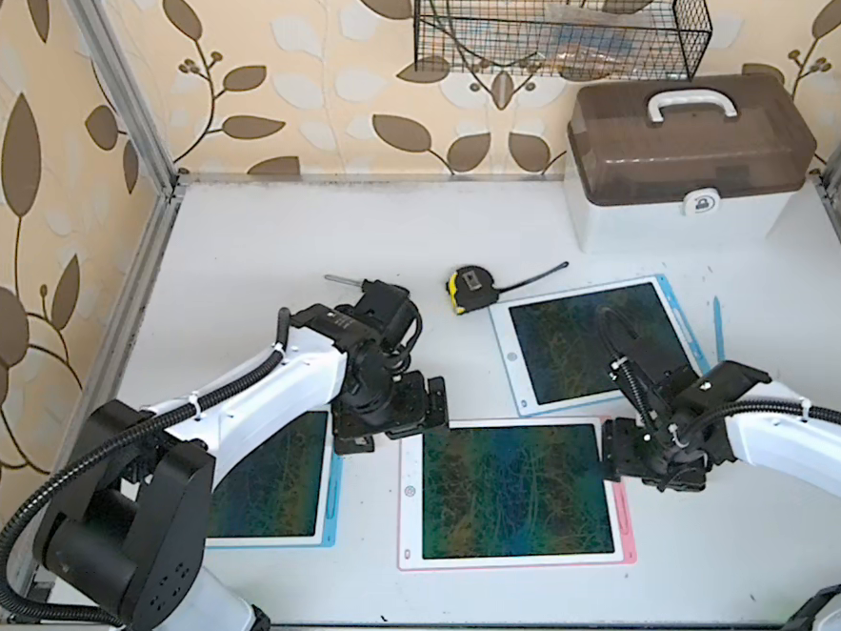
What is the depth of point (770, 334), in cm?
103.3
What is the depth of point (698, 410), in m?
0.617
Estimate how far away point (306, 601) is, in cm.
86.6
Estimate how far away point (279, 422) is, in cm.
56.7
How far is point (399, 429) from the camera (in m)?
0.776
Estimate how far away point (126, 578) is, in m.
0.446
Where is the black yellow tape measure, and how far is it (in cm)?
(469, 289), 104.7 cm
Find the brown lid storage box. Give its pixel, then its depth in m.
(654, 173), 1.088 m
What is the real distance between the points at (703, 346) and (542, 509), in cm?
34.4
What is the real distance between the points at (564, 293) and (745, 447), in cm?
50.3
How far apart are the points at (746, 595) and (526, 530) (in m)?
0.261
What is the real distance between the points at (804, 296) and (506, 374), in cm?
48.1
